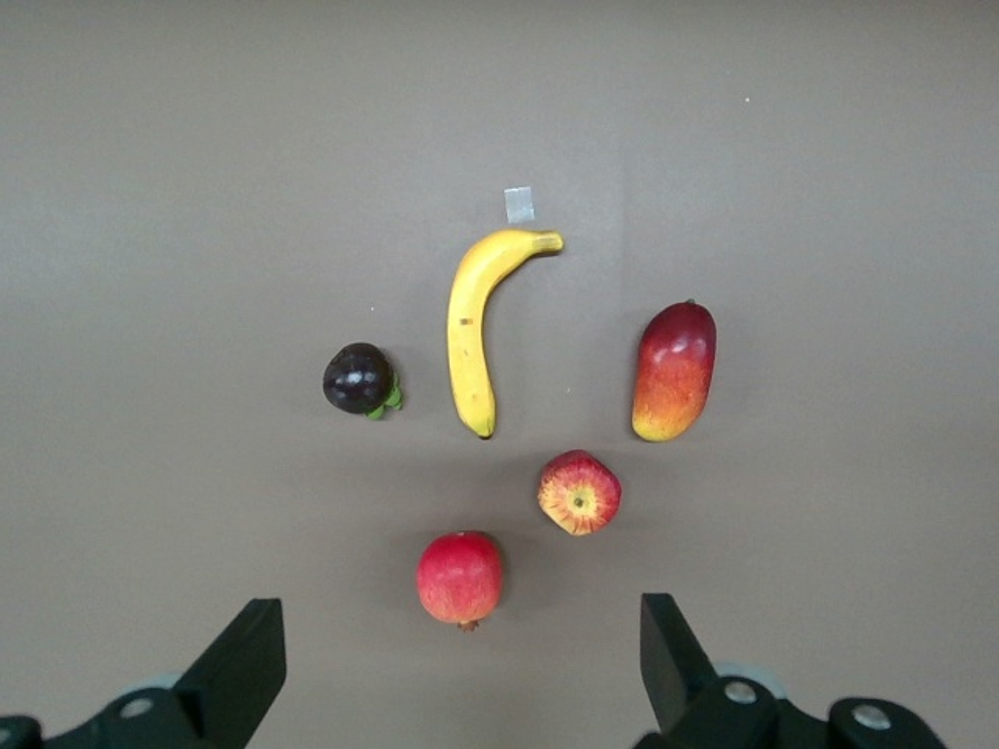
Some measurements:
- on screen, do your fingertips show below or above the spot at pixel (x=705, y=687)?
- Above
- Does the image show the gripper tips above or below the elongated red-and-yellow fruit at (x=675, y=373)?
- Below
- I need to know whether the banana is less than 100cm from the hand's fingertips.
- Yes
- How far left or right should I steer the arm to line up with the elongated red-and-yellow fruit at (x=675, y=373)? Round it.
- Right by 15cm
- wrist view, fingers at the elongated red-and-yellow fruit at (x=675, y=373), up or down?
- Up
